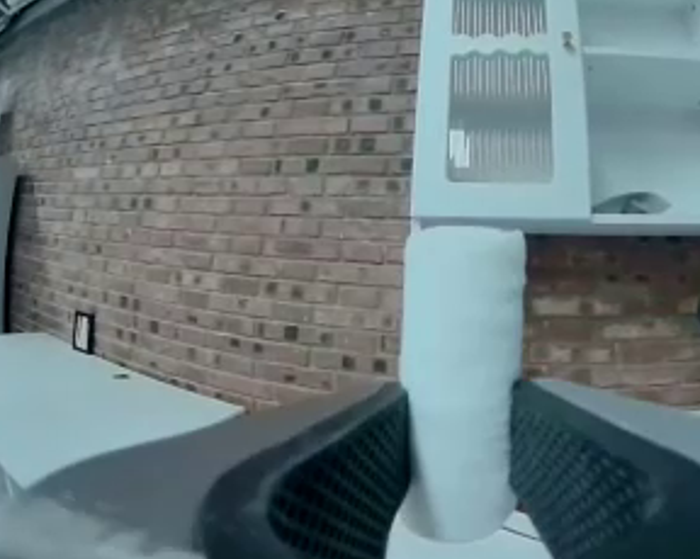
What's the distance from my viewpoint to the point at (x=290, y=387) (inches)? It's about 41.2 in away.
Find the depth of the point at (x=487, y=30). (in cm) Close to 52.3 cm.
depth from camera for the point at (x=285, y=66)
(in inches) I'd say 40.0 in.
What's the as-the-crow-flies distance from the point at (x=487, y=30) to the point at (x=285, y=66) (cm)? approx 69.7 cm
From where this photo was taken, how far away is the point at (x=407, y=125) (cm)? I'd say 88.9 cm.
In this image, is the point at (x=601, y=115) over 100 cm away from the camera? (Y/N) N
